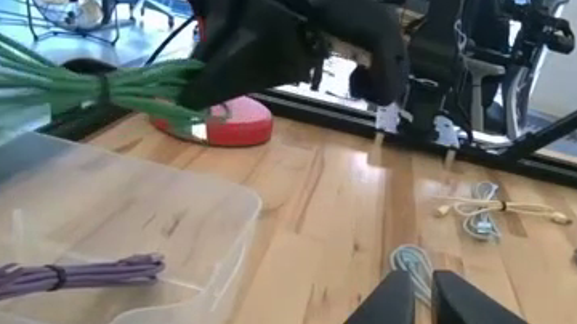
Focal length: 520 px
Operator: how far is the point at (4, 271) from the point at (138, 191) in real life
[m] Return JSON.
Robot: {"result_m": 0.116}
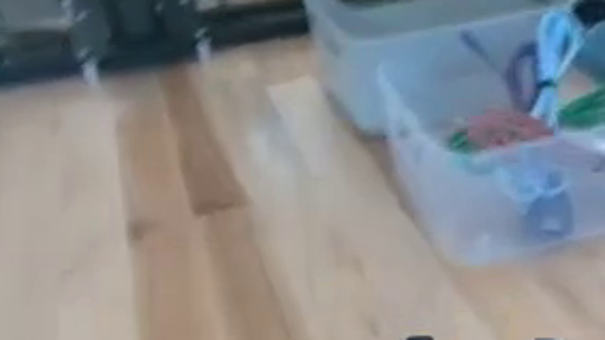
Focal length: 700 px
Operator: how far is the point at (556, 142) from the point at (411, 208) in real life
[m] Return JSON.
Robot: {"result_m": 0.122}
